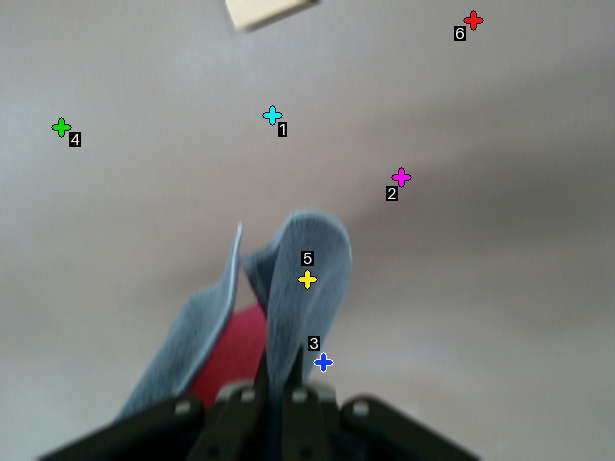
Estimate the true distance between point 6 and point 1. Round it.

0.21 meters

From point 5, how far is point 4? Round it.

0.45 meters

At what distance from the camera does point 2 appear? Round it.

0.40 meters

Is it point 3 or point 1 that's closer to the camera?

Point 1

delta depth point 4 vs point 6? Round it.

0.12 meters

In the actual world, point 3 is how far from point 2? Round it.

0.29 meters

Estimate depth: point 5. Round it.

0.14 meters

